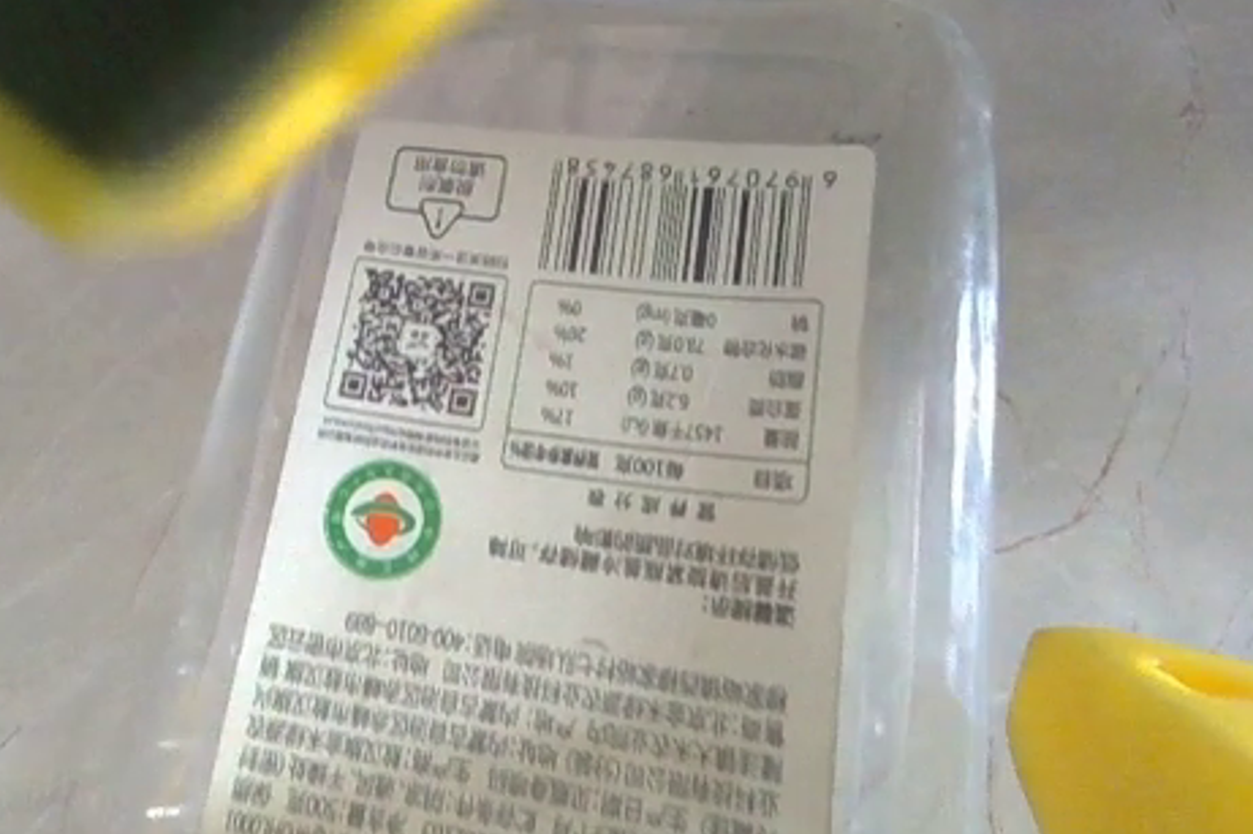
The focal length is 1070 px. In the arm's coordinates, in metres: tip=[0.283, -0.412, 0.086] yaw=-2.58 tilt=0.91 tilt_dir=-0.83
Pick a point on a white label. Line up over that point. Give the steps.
White label: at (642, 694)
Spot straight below the gripper: (580, 727)
Offset right in the image ≈ 0.008 m
Offset up in the image ≈ 0.004 m
Image right, in the arm's axes = (cos(yaw), sin(yaw)) = (cos(-2.58), sin(-2.58)) = (-0.846, -0.533)
Image up, in the arm's axes = (-sin(yaw), cos(yaw)) = (0.533, -0.846)
Move = offset right × image right + offset up × image up = 0.008 × (-0.846, -0.533) + 0.004 × (0.533, -0.846) = (-0.005, -0.008) m
New position = tip + move = (0.283, -0.412) + (-0.005, -0.008) = (0.278, -0.420) m
Length of the move = √((-0.005)² + (-0.008)²) = 0.009 m
Already lined up (within 0.02 m)? 0.009 < 0.02, so yes
